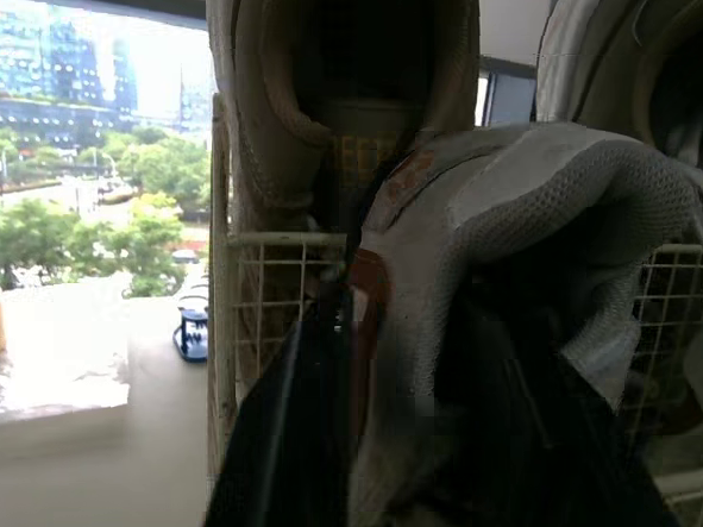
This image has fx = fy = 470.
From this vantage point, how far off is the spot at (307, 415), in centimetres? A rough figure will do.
Roughly 7 centimetres
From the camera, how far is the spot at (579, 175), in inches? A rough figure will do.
Roughly 3 inches
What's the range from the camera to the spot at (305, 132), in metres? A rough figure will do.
Roughly 0.13 metres
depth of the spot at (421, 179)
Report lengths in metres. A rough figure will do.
Roughly 0.11 metres
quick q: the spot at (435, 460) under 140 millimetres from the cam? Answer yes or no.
Yes
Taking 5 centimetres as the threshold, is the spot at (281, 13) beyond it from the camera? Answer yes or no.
Yes
